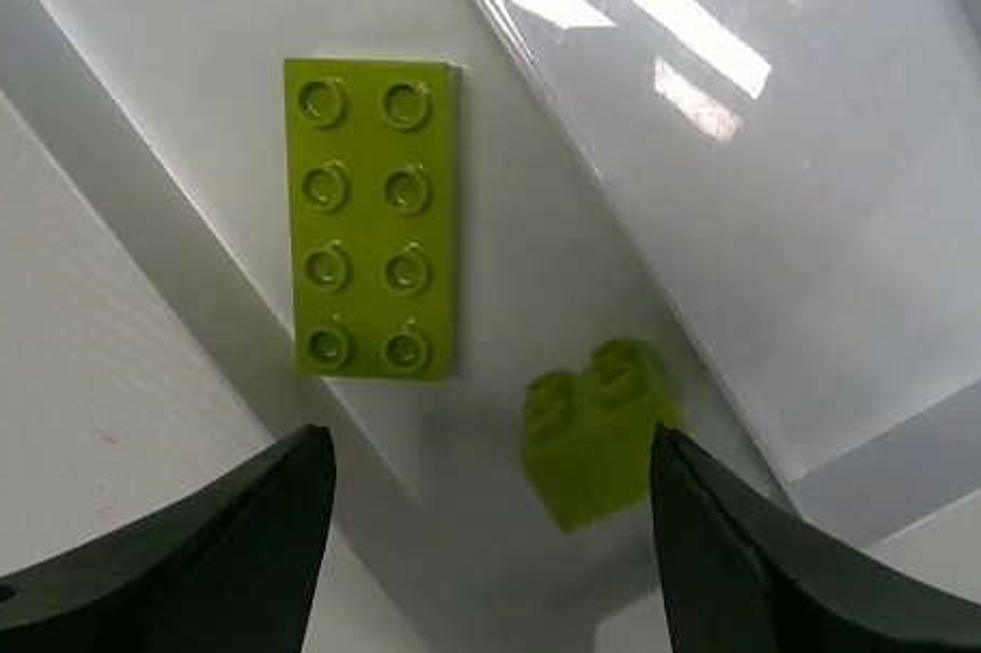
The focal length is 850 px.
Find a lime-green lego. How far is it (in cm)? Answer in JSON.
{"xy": [369, 123], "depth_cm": 16.1}
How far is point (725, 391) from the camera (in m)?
0.191
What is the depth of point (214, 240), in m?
0.190
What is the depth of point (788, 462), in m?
0.197
